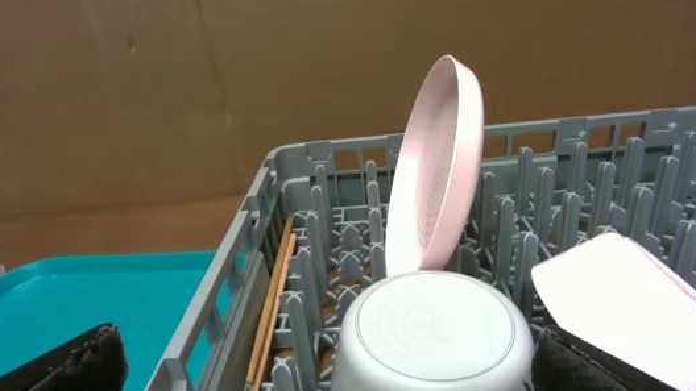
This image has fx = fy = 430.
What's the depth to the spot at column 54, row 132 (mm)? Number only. 583
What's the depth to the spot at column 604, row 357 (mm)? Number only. 78
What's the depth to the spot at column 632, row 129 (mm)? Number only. 472
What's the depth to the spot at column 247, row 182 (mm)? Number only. 624
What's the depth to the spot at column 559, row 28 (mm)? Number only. 543
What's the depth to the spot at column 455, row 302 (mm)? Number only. 230
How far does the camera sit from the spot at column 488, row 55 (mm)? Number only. 555
